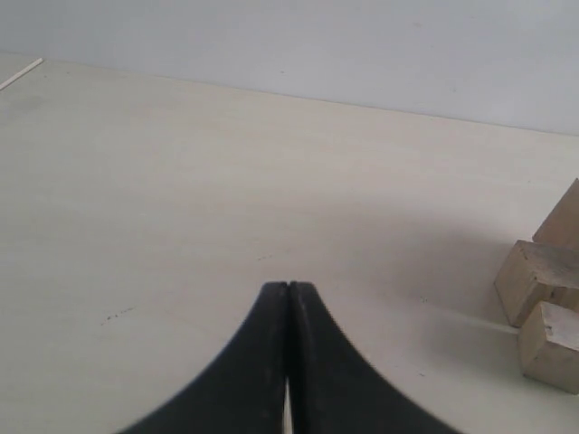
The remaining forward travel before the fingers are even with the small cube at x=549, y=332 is 149 mm.
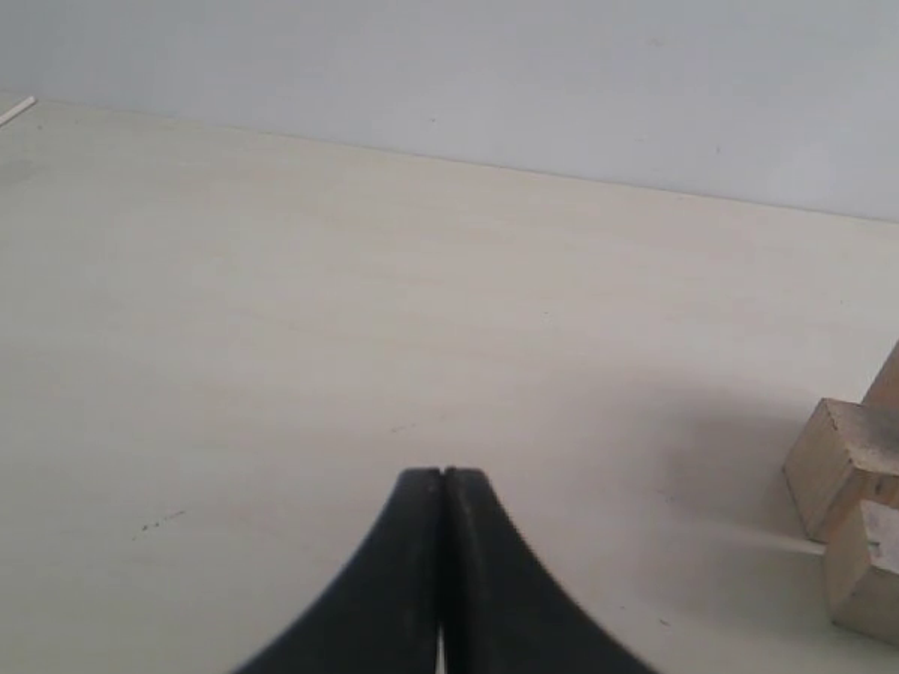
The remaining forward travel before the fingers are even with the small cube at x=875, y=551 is 149 mm.
